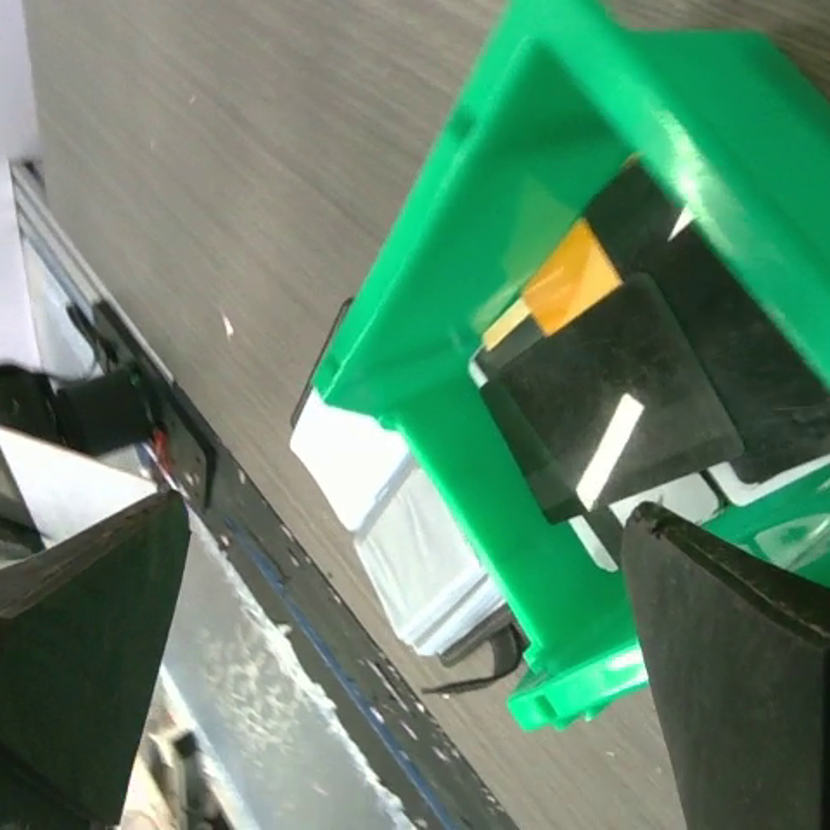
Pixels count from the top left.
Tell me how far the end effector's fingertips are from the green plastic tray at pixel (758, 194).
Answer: 3.3 inches.
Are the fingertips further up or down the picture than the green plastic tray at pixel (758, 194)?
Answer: Down.
